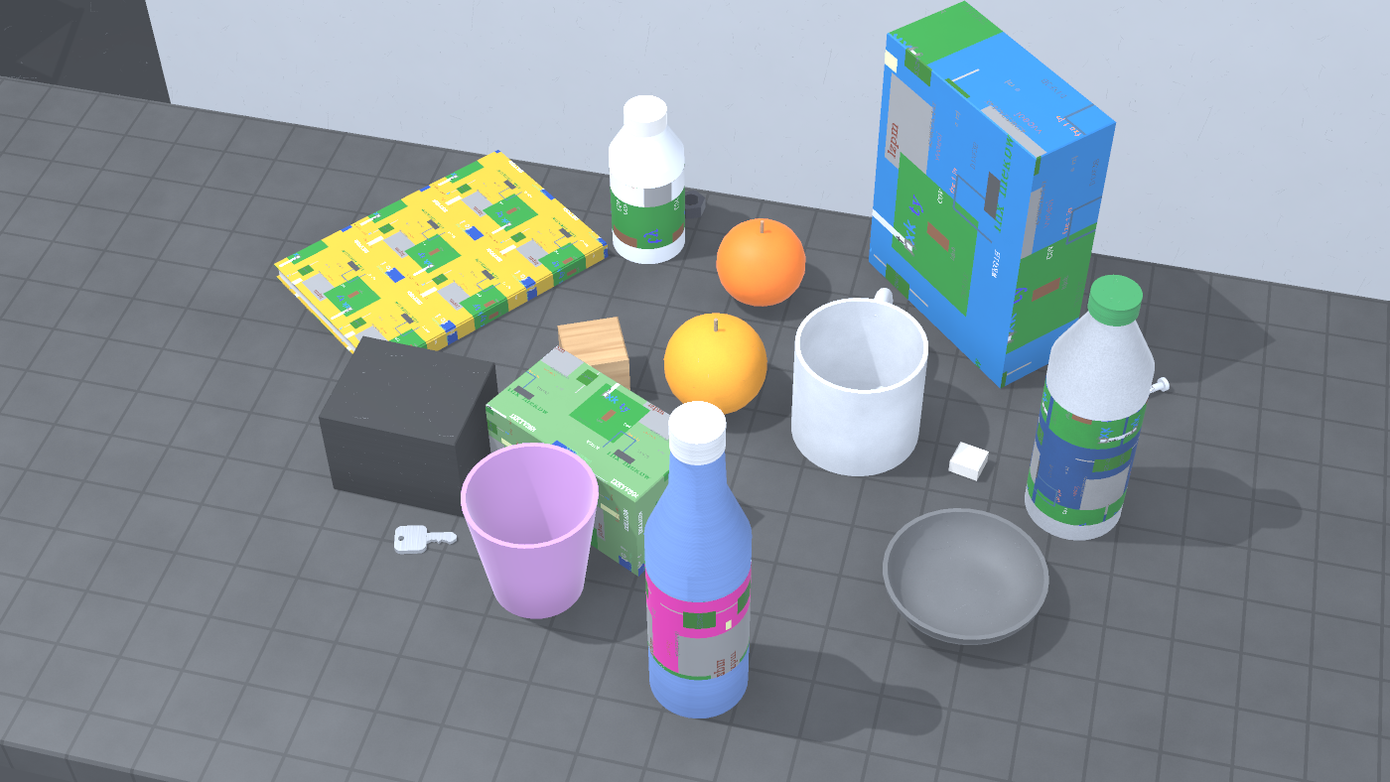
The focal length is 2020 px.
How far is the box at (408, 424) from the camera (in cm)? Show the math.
Actual size ≈ 10.9 cm
Edge pixels: (323, 407), (489, 442)
Size in pixels = √((489 - 323)² + (442 - 407)²) = 170 px
Distance = focal length × actual size / size in pixels = 2020 × 10.9 / 170 = 129.5 cm
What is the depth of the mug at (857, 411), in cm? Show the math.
Actual size ≈ 11.7 cm
Edge pixels: (855, 476), (863, 298)
Size in pixels = √((863 - 855)² + (476 - 298)²) = 178 px
Distance = focal length × actual size / size in pixels = 2020 × 11.7 / 178 = 132.8 cm
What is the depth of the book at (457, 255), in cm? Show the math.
Actual size ≈ 20.1 cm
Edge pixels: (323, 324), (559, 203)
Size in pixels = √((559 - 323)² + (324 - 203)²) = 265 px
Distance = focal length × actual size / size in pixels = 2020 × 20.1 / 265 = 153.2 cm
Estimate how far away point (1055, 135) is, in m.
1.25
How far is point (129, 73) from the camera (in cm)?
290.6
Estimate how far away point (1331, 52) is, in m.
1.70
